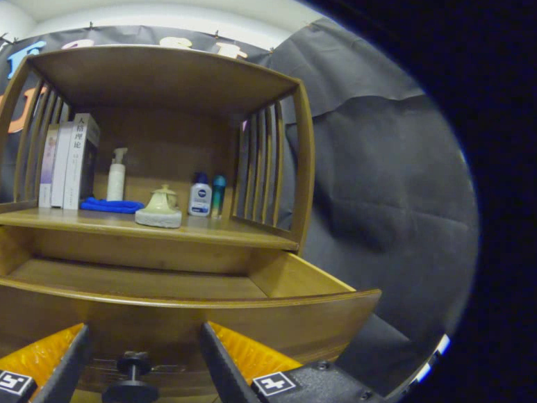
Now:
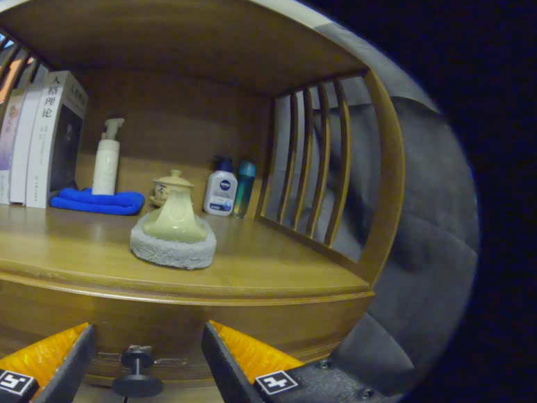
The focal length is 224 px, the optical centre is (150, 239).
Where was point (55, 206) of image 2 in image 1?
[83, 208]
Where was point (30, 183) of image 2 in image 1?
[67, 192]
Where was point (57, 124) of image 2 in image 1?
[84, 152]
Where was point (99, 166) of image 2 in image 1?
[111, 182]
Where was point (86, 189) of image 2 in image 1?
[102, 199]
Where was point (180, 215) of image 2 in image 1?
[160, 201]
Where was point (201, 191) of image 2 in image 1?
[184, 198]
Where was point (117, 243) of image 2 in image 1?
[128, 221]
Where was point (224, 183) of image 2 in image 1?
[201, 192]
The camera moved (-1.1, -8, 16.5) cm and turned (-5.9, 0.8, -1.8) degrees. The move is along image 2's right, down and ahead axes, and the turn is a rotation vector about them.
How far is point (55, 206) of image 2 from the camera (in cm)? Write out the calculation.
Match in image 1: (83, 208)
Lens distortion: too large to triangulate
Depth ~ 32.0 cm
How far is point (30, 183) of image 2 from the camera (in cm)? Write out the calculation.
Match in image 1: (67, 192)
Lens distortion: too large to triangulate
Depth ~ 29.9 cm
